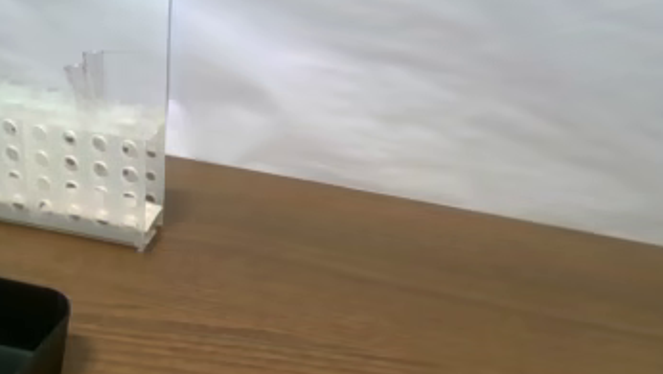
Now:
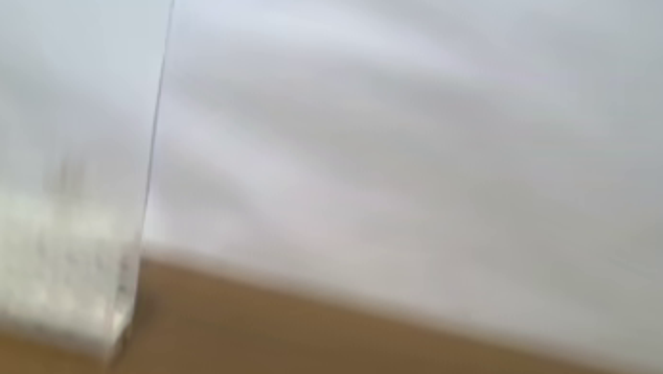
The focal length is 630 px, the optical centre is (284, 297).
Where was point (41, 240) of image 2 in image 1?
[69, 132]
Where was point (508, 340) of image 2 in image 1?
[536, 220]
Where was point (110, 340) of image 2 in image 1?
[143, 226]
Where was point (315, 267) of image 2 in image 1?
[339, 155]
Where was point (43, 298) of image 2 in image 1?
[75, 190]
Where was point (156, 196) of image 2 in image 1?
[177, 91]
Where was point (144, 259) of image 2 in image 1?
[170, 157]
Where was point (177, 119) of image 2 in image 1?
[193, 8]
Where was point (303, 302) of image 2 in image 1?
[329, 191]
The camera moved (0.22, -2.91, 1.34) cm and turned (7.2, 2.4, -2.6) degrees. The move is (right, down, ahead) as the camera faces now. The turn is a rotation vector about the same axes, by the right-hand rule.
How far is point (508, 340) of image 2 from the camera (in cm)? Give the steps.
In image 1: (536, 220)
Lens distortion: small
With the camera's turn undone = (536, 220) rotated by (-7.2, -2.4, 2.6) degrees = (506, 311)
Parallax in y = 311 - 340 = -29 px
Pixels from centre = 311 - 297 = 14 px
Depth = (focal length * move down - pixels from centre * move ahead) / parallax = (630 * (-2.91) - 14 * 1.34) / (-29) = (-1833.3 - 18.76) / (-29) = -1852.06 / (-29) = 63.9 cm
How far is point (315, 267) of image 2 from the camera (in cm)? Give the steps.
In image 1: (339, 155)
Lens distortion: small
With the camera's turn undone = (339, 155) rotated by (-7.2, -2.4, 2.6) degrees = (316, 239)
Parallax in y = 239 - 267 = -28 px
Pixels from centre = 239 - 297 = -58 px
Depth = (focal length * move down - pixels from centre * move ahead) / parallax = (630 * (-2.91) - (-58) * 1.34) / (-28) = (-1833.3 - (-77.72)) / (-28) = -1755.58 / (-28) = 62.7 cm
